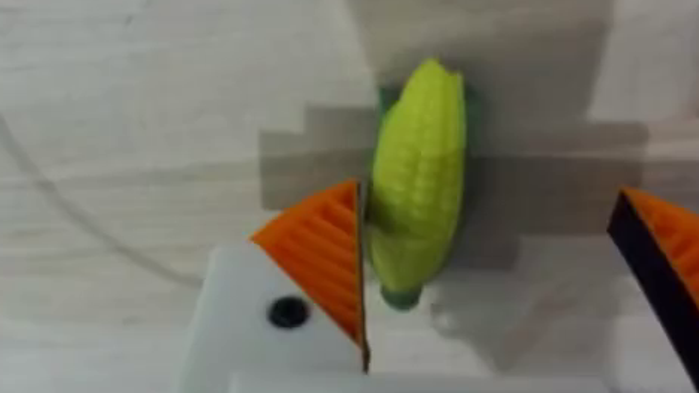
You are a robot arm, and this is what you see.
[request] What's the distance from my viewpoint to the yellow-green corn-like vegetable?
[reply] Around 0.181m
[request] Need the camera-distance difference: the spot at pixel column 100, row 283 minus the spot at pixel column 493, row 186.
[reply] Around 0.041m
